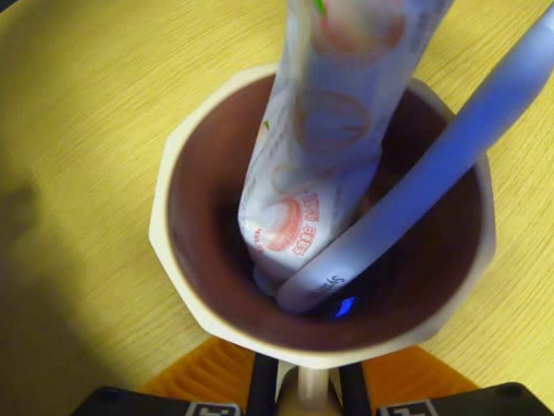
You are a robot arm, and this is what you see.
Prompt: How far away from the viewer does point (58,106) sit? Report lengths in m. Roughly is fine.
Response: 0.23 meters, roughly.

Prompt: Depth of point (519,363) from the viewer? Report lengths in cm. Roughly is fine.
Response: Looks like 14 centimeters.

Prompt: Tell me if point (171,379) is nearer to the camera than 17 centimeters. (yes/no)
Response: Yes

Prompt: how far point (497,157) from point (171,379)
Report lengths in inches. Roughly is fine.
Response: It comes to 8 inches.

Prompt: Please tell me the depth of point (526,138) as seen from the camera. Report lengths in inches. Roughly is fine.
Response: The camera is 7 inches from point (526,138).

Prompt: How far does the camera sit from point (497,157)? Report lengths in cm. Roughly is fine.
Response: Around 18 centimeters.

